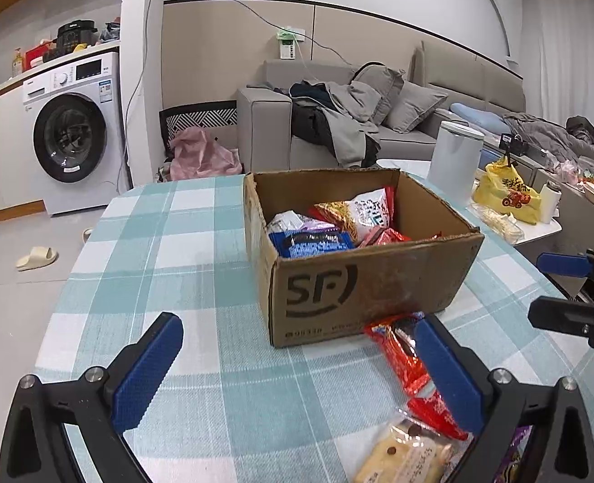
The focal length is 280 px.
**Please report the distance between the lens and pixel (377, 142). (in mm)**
about 1606 millimetres

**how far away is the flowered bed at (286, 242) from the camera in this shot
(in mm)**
can't see any flowered bed

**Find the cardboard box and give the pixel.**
(365, 295)

